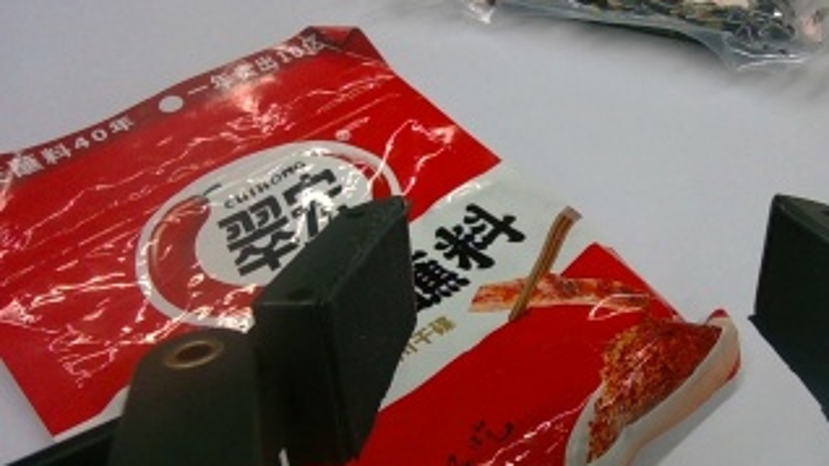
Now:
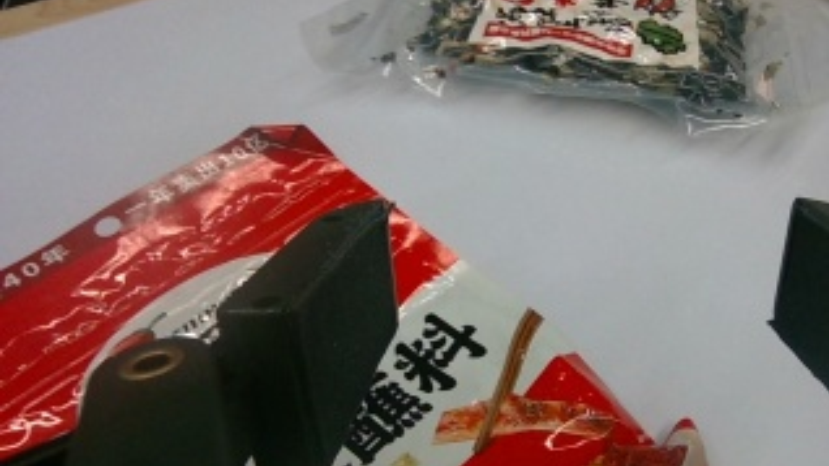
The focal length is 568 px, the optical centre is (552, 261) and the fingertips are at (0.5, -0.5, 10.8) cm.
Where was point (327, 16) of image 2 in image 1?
out of view
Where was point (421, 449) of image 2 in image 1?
[457, 314]
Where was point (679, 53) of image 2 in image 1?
out of view
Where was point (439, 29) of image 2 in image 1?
out of view
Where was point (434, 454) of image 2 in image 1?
[469, 319]
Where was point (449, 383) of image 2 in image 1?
[487, 263]
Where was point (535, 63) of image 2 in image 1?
out of view
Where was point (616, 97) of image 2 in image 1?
[663, 27]
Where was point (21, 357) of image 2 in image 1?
[87, 209]
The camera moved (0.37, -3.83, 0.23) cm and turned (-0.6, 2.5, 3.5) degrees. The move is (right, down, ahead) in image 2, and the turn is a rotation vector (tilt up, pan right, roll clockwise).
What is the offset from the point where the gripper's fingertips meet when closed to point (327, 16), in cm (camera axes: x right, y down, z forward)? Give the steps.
In image 1: out of view, so can't triangulate
Depth ≈ 28.3 cm
Right of the camera = (x - centre x) · depth / focal length = (327 - 552) · 28.3 / 568 = -11.2 cm
Down from the camera = (y - centre y) · depth / focal length = (16 - 261) · 28.3 / 568 = -12.2 cm
Offset = (right, down, depth) - fingertips = (-11.2, -12.2, 28.3) - (0.5, -0.5, 10.8) = (-11.7, -11.7, 17.5) cm
Between the fingers? no
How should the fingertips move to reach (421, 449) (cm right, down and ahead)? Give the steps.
In image 1: (457, 314)
Lens distortion: small
Corrected for the turn = (457, 314) rotated by (0.6, -2.5, -3.5) degrees = (435, 315)
Shift in y = 315 - 449 = -134 px
Pixels from centre = 315 - 261 = 54 px
Depth = (focal length · move down - pixels from centre · move ahead) / shift = (568 · (-3.83) - 54 · 0.23) / (-134) = (-2175.44 - 12.42) / (-134) = -2187.86 / (-134) = 16.3 cm
Right of the camera = (x - centre x) · depth / focal length = (421 - 552) · 16.3 / 568 = -3.8 cm
Down from the camera = (y - centre y) · depth / focal length = (449 - 261) · 16.3 / 568 = 5.4 cm
Offset = (right, down, depth) - fingertips = (-3.8, 5.4, 16.3) - (0.5, -0.5, 10.8) = (-4.3, 5.9, 5.5) cm
Between the fingers? no
